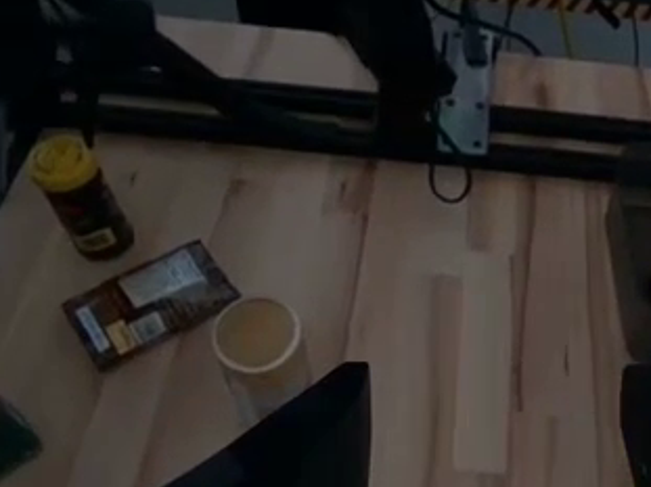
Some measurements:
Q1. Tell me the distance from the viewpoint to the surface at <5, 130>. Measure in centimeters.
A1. 69.4 centimetres

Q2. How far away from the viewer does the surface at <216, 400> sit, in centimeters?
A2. 54.9 centimetres

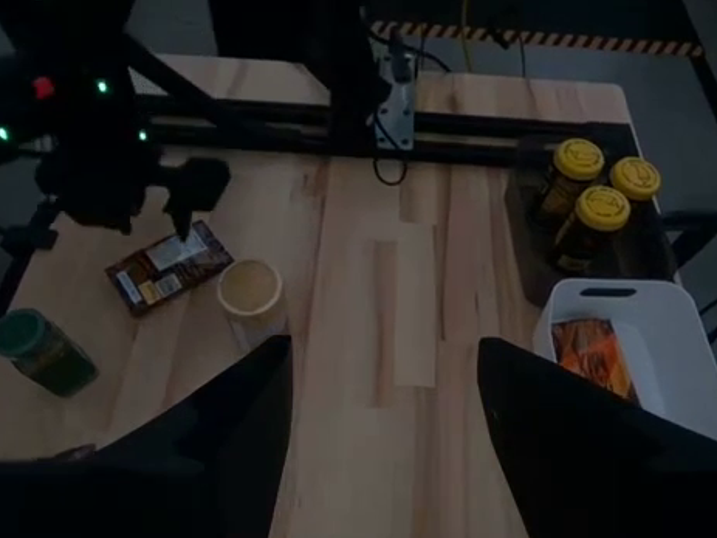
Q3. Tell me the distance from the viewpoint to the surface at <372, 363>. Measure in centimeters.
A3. 53.1 centimetres

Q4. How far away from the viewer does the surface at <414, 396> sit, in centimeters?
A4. 51.5 centimetres

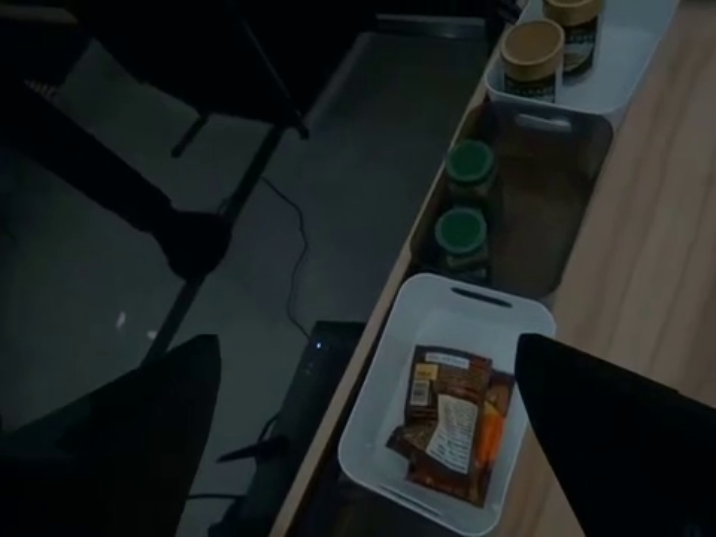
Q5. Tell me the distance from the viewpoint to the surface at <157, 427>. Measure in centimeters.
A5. 7.2 centimetres

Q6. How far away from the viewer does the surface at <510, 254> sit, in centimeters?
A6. 52.7 centimetres

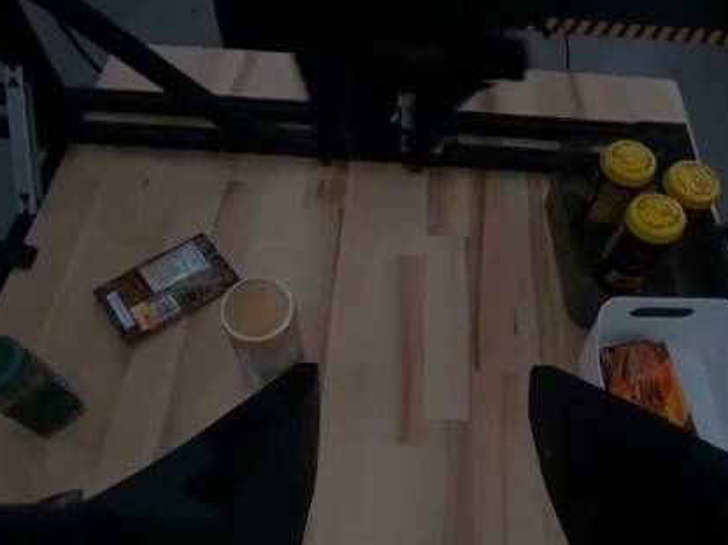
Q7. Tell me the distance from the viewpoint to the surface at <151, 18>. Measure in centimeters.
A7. 222.0 centimetres

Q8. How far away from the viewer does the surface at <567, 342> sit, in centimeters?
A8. 55.9 centimetres

